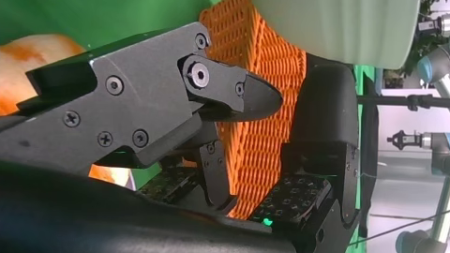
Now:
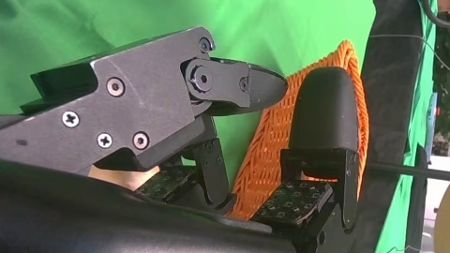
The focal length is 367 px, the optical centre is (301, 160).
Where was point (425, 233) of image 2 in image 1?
[380, 163]
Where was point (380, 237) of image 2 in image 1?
hidden
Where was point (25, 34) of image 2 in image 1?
out of view
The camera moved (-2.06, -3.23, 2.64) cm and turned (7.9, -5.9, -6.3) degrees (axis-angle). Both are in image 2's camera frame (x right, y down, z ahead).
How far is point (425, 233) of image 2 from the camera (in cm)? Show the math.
Match in image 1: (380, 163)
Lens distortion: small
With the camera's turn undone = (380, 163) rotated by (-7.9, 5.9, 6.3) degrees = (418, 226)
Disparity in x = 418 − 425 = -7 px, too small to triangulate
Depth ≈ 161.7 cm
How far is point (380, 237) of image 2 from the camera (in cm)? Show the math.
Match in image 1: hidden, so can't triangulate
Depth ≈ 87.9 cm
